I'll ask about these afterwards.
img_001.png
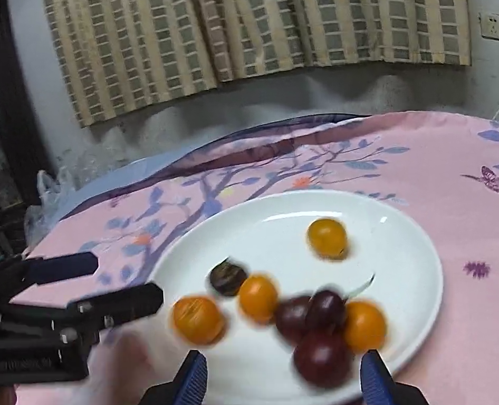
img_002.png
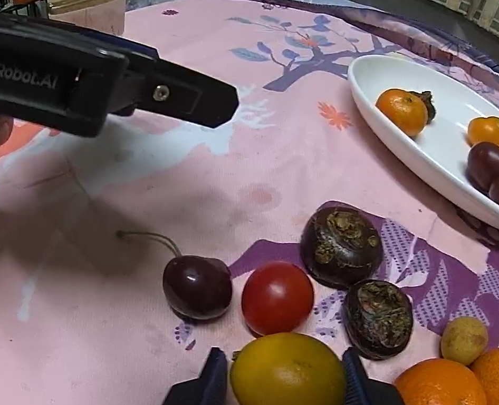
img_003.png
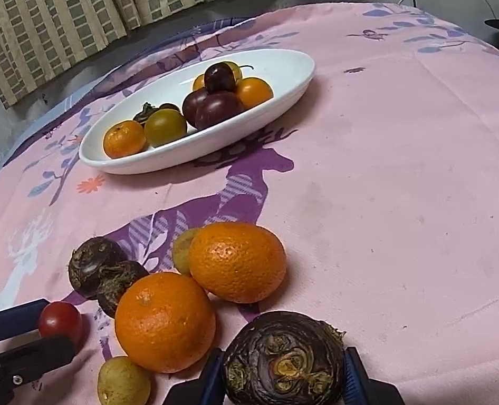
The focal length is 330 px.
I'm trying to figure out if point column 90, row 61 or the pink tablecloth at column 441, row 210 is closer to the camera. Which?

The pink tablecloth at column 441, row 210.

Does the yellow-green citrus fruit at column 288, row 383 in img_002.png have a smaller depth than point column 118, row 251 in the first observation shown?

Yep.

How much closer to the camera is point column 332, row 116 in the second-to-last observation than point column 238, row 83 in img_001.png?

82.1 cm.

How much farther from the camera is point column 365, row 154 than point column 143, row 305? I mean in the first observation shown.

34.2 cm.

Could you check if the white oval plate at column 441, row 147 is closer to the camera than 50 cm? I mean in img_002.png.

Yep.

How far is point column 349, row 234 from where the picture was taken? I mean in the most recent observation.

16.2 cm.

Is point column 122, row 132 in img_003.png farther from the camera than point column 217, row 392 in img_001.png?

Yep.

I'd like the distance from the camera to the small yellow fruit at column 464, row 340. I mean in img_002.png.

11.4 cm.

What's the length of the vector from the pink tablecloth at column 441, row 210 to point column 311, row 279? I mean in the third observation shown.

8.2 cm.

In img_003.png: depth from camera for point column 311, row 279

14.9 cm.

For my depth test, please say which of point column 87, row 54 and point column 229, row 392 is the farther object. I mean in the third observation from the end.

Point column 87, row 54.

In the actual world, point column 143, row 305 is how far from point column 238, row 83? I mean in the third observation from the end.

103.6 cm.

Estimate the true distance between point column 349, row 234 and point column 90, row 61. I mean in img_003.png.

130.1 cm.

